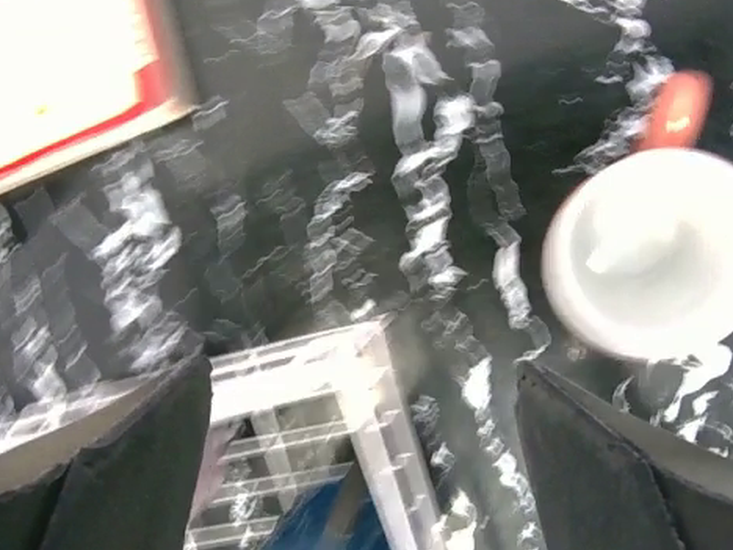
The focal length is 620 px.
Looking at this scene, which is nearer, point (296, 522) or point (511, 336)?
point (296, 522)

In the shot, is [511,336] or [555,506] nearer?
[555,506]

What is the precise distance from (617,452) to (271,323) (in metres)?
0.34

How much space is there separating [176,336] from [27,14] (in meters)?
0.24

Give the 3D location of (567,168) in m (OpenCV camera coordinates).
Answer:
(0.114, -0.060, 0.350)

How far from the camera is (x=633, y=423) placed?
10.0 centimetres

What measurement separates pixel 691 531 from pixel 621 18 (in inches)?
13.04

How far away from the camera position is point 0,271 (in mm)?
469

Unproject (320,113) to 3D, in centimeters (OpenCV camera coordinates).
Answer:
(-2.9, -10.0, 38.6)

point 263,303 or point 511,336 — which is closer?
point 511,336

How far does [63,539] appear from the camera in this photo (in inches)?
3.07

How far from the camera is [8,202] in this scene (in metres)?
0.46

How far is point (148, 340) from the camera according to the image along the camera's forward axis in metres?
0.44

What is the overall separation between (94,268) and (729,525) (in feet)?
1.48

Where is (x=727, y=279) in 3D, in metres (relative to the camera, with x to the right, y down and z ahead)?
(0.142, 0.002, 0.239)

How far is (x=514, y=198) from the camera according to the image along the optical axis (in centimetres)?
36.0

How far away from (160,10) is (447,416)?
317 millimetres

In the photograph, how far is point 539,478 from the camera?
0.423ft

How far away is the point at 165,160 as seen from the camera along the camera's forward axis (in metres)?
0.42

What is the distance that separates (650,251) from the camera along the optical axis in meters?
0.26

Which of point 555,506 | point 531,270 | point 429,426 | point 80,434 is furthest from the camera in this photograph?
point 429,426

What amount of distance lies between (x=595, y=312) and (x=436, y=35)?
19.4cm

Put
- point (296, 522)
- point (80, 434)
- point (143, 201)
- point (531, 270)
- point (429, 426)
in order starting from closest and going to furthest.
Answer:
point (80, 434), point (296, 522), point (531, 270), point (429, 426), point (143, 201)
